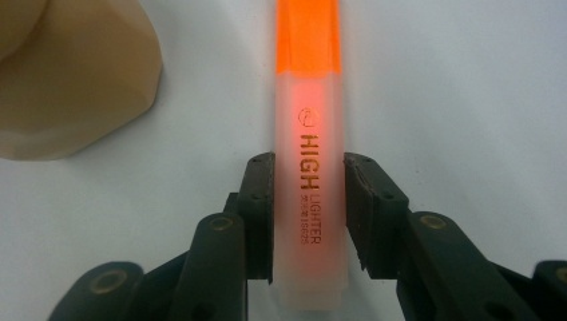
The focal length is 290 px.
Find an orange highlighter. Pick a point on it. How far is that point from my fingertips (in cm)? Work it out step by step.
Where the fingertips would meet: at (305, 177), depth ≈ 11.2 cm
Orange highlighter: at (309, 245), depth ≈ 8.3 cm
Forward = object depth - fingertip depth = 8.3 - 11.2 = -2.9 cm
Right of the fingertips ≈ -0.1 cm
Down from the fingertips ≈ 1.8 cm
Distance = sqrt(forward^2 + right^2 + down^2) = sqrt((-2.9)^2 + (-0.1)^2 + 1.8^2) = 3.4 cm
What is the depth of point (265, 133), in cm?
11.4
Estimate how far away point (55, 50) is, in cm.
6.2
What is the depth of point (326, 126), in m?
0.085
